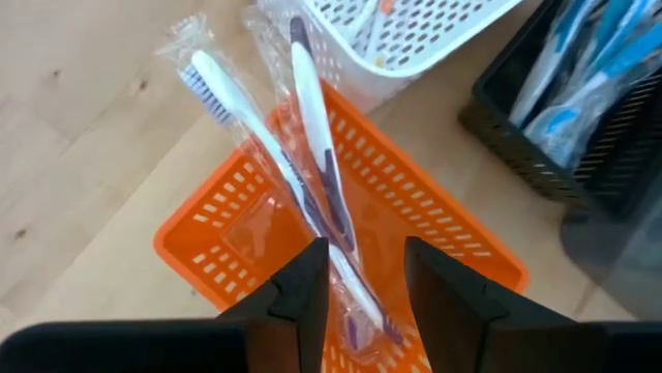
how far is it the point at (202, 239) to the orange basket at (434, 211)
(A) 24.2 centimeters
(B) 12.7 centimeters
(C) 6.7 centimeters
B
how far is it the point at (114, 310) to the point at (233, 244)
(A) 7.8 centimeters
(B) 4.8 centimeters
A
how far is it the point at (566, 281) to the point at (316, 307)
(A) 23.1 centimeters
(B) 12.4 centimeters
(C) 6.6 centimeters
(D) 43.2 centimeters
A
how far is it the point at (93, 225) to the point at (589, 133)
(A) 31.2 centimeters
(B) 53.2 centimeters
A
